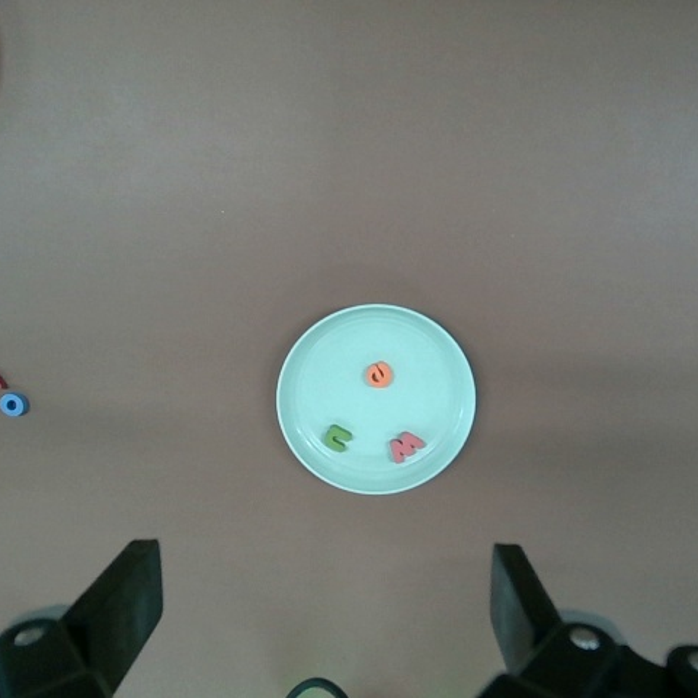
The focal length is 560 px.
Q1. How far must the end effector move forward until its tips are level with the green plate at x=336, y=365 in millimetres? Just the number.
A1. 413

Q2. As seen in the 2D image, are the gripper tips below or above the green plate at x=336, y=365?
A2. below

